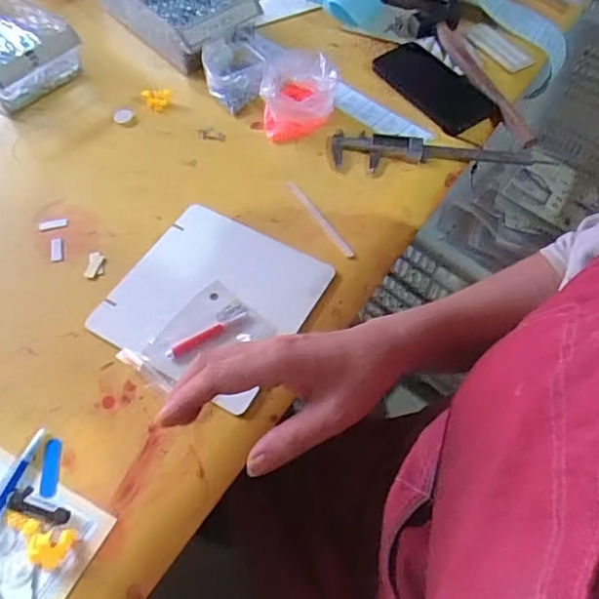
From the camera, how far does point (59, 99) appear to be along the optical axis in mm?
718

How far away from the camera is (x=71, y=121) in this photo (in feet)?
2.261

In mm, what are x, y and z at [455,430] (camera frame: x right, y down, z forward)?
(104, 87, 363)

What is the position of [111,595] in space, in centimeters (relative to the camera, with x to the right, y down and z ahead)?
(-13.9, 21.9, 40.2)

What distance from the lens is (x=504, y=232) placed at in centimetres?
102.6

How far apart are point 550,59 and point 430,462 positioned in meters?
0.635

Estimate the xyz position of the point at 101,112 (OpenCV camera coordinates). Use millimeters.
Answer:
(-251, -237, 693)

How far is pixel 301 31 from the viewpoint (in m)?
0.786

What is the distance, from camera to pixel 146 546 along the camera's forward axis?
418 mm

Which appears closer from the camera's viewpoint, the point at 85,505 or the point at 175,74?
the point at 85,505

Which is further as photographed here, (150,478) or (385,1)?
(385,1)

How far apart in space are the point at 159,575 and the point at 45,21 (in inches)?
28.75

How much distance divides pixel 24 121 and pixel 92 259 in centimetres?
25.8

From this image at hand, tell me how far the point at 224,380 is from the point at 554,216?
89.9cm

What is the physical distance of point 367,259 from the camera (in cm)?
56.4

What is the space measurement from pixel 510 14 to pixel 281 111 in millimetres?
418

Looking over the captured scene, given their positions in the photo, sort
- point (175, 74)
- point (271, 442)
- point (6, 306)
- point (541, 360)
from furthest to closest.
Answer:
point (175, 74), point (6, 306), point (271, 442), point (541, 360)

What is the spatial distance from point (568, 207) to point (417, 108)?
1.771 feet

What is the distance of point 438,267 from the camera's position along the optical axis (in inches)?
28.09

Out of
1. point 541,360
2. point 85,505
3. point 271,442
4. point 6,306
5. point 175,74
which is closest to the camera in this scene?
point 541,360

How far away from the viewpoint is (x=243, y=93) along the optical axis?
2.239 feet

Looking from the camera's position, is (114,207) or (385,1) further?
(385,1)

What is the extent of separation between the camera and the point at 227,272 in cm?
54.5
